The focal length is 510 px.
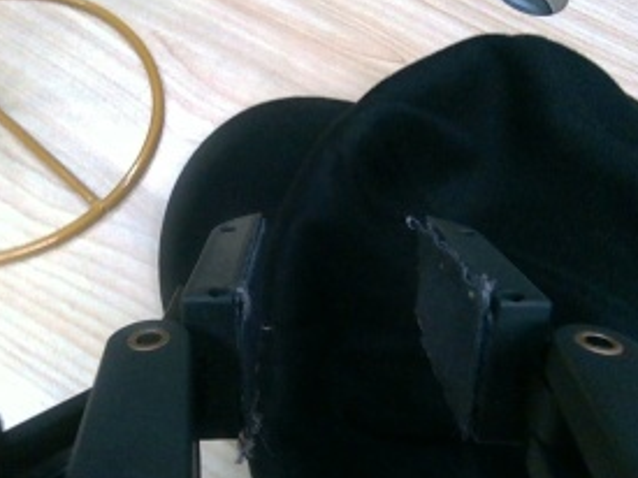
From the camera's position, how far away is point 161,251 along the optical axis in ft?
0.694

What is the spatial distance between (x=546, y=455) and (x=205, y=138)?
0.208 metres

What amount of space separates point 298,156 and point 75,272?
10.8 centimetres

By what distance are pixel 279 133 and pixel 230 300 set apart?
0.169 m

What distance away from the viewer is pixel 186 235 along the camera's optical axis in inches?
8.24

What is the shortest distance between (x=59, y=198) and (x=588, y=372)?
218mm

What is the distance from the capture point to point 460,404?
0.082 meters

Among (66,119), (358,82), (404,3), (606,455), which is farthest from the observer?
(404,3)

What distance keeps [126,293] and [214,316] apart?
149 millimetres

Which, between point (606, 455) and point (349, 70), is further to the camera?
point (349, 70)

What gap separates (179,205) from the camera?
8.49 inches

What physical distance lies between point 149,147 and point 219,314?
18.1cm

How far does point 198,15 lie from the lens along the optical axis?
27.2cm

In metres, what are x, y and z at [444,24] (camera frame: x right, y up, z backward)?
(0.072, 0.125, -0.296)

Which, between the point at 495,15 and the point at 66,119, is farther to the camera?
the point at 495,15

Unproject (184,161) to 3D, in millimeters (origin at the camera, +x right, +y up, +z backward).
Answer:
(-64, 37, -236)

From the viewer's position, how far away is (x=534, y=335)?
0.244 ft

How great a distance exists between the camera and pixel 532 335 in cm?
7.4

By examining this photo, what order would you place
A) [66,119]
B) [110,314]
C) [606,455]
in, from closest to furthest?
[606,455] < [110,314] < [66,119]

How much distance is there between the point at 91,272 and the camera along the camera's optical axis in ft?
0.683

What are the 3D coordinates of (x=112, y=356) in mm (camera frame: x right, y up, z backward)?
(-27, -15, -65)

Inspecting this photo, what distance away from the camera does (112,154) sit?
23.1 centimetres
